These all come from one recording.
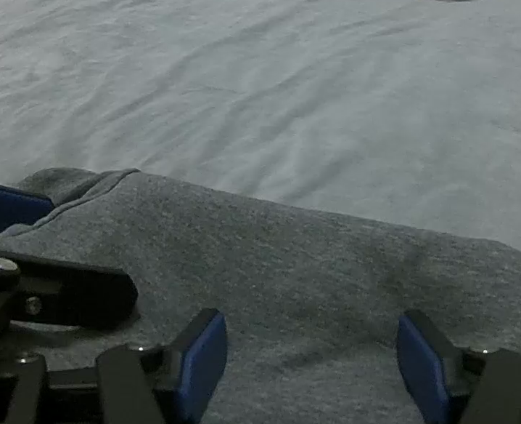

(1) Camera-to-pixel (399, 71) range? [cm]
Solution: approx. 32.8 cm
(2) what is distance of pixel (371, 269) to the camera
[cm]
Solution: approx. 15.8 cm
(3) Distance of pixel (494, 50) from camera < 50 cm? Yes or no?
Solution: yes
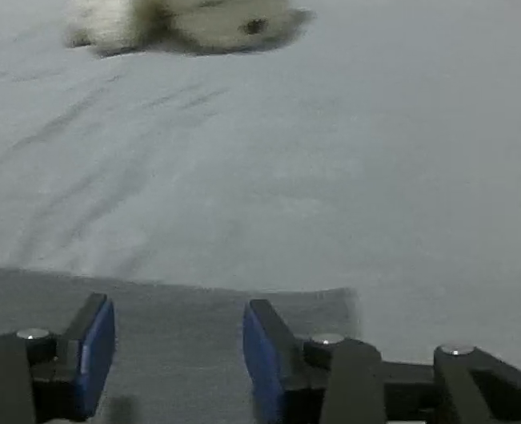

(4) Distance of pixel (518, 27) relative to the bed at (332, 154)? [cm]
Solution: approx. 32.4 cm
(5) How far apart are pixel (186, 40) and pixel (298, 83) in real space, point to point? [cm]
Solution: approx. 18.2 cm
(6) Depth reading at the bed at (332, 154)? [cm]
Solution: approx. 36.0 cm
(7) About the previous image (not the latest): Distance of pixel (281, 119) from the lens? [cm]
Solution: approx. 28.6 cm
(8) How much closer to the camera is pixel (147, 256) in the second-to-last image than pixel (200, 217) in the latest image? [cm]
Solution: 15.4 cm
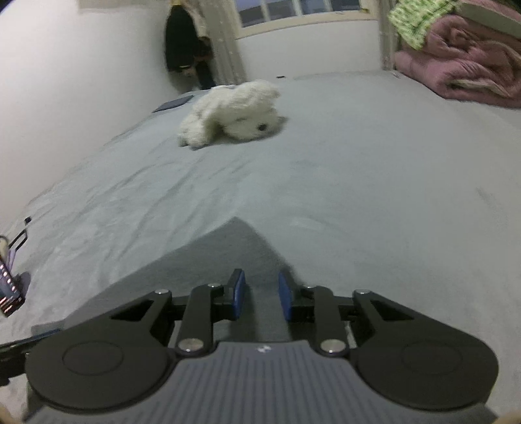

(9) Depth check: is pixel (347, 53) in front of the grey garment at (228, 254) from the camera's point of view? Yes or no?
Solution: no
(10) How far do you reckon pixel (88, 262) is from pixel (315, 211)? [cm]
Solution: approx. 28.4 cm
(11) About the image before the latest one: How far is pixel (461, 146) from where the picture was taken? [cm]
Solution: approx. 35.3 cm
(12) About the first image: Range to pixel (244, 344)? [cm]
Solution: approx. 15.8 cm
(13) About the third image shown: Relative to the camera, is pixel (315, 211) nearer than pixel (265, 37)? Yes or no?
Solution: yes
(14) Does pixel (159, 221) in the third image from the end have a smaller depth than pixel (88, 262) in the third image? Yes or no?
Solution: yes
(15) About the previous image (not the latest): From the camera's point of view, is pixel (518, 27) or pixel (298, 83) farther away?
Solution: pixel (518, 27)
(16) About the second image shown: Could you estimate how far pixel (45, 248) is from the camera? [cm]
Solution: approx. 29.9 cm
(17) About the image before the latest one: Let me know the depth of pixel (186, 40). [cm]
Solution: approx. 59.3 cm
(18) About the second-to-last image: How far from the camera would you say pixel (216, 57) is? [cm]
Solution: approx. 53.8 cm
